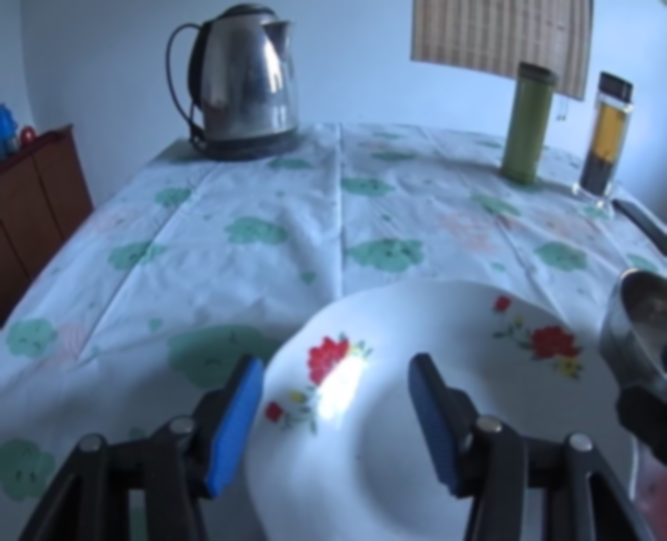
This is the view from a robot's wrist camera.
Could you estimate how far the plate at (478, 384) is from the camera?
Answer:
About 15.7 centimeters.
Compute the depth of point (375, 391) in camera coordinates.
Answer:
About 15.4 centimeters.
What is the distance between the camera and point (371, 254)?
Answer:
About 26.9 centimeters.
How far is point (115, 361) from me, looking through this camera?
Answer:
About 17.0 centimeters.
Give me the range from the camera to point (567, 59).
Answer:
About 127.4 centimeters.
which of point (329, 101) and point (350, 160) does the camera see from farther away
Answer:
Point (329, 101).
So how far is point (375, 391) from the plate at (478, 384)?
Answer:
About 5.7 centimeters.
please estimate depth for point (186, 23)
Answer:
About 123.4 centimeters.
